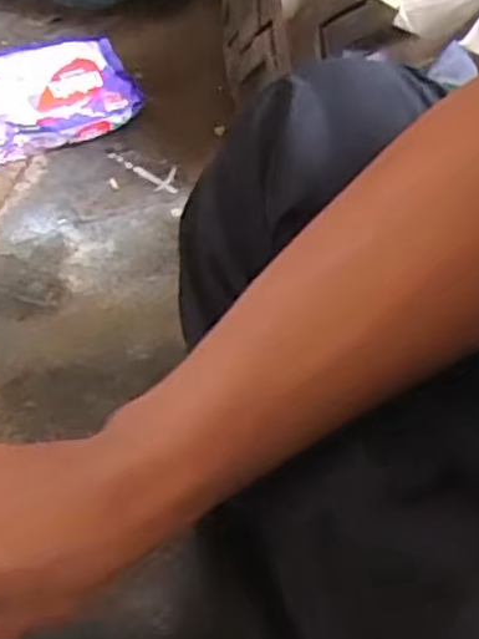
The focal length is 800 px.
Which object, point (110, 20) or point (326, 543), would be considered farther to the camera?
point (110, 20)

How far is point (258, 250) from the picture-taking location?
0.37m

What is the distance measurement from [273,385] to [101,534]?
8.7 cm

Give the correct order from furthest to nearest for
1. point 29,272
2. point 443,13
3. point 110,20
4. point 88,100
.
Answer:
point 110,20 → point 88,100 → point 29,272 → point 443,13

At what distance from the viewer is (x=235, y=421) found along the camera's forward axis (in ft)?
1.02

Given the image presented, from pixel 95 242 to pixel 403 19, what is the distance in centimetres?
27.7

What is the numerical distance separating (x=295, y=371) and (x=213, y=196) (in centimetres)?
12.6

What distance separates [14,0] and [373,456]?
0.71m

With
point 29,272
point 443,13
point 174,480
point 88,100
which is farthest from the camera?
point 88,100

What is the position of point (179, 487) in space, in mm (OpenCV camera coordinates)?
(-23, 64, 310)

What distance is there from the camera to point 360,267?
305 mm

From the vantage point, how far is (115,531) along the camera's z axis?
305mm

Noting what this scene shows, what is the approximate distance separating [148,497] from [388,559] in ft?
0.31

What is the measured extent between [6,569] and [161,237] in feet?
1.23

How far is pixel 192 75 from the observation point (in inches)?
35.69

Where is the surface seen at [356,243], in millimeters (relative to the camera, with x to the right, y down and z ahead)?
(44, -29, 309)

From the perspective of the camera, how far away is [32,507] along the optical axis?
305mm

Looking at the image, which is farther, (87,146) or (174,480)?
(87,146)

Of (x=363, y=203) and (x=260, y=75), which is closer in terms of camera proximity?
(x=363, y=203)

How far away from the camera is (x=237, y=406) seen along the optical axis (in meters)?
0.31

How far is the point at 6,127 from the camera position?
25.64 inches

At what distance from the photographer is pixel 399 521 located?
0.32 meters

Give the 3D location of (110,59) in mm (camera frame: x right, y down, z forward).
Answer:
(-119, -240, 727)
